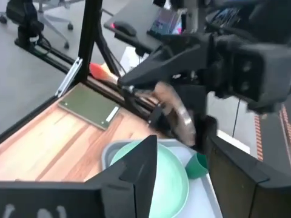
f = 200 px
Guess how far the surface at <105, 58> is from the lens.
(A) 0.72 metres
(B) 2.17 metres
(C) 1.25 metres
(A)
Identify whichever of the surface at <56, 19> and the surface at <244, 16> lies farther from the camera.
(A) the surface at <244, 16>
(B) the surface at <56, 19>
(B)
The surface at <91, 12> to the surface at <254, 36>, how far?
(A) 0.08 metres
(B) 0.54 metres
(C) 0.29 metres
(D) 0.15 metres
(B)
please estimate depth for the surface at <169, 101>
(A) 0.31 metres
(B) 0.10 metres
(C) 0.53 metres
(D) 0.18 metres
(D)
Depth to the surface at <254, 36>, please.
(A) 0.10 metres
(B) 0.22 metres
(B)
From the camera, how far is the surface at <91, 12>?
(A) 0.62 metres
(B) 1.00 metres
(A)
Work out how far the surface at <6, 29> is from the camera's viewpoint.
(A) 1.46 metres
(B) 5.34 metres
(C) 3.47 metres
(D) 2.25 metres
(D)
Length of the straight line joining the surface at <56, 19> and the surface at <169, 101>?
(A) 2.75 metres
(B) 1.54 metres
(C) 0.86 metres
(A)
